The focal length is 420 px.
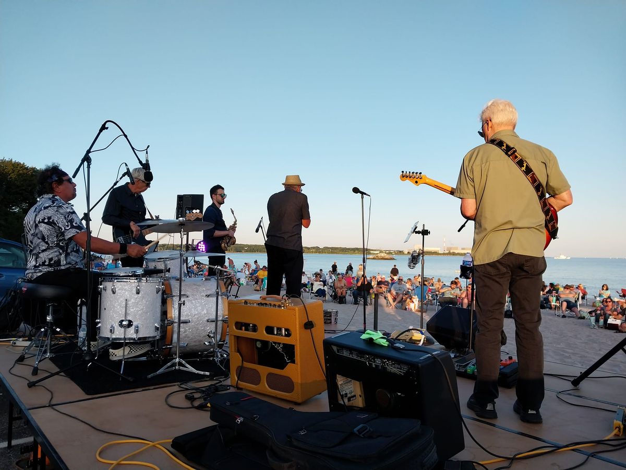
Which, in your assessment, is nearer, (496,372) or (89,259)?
(496,372)

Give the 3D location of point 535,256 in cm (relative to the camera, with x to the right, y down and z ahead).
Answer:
(139, 13, 262)

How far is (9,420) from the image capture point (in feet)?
9.85

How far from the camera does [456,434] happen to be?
2.04m

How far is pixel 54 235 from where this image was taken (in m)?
3.83

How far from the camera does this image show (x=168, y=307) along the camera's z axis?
3.93m

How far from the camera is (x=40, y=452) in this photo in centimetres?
253

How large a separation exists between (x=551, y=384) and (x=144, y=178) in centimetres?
446

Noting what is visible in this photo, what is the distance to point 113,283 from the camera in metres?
3.53

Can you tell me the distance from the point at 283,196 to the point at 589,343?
23.7 feet

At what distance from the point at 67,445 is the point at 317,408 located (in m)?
1.49

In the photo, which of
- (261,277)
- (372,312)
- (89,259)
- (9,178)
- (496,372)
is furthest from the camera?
(9,178)

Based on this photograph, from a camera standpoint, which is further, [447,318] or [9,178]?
[9,178]

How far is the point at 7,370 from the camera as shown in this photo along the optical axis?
3.58 m

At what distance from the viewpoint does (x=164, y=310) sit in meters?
3.96

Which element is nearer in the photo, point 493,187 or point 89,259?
point 493,187

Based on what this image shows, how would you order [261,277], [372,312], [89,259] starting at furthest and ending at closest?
[261,277]
[372,312]
[89,259]

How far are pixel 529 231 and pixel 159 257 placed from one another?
307 centimetres

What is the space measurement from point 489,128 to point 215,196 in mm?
3883

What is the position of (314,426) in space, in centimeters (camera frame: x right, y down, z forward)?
(1, 75, 165)

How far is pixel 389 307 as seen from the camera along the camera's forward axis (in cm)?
1473

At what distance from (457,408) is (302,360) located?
1.15 meters

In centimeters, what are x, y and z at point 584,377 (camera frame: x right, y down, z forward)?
(212, 112, 329)
